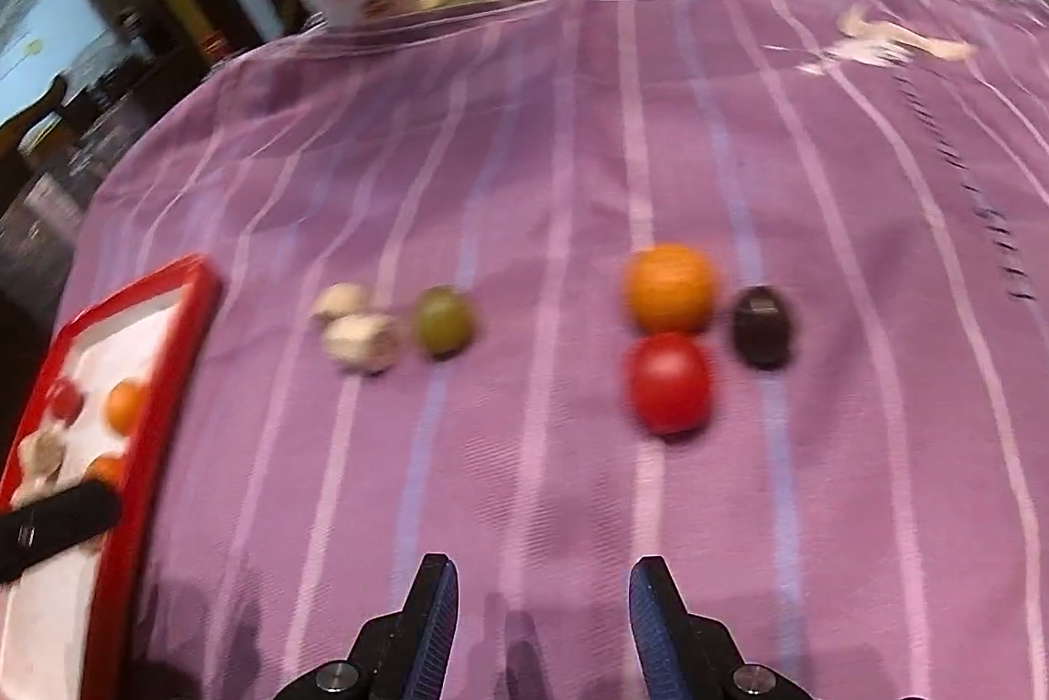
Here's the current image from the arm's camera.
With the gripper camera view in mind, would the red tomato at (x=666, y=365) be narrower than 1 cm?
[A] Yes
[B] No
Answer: B
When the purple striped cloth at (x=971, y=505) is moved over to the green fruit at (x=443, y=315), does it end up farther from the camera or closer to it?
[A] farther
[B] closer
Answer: A
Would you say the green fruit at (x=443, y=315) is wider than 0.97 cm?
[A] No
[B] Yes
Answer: B
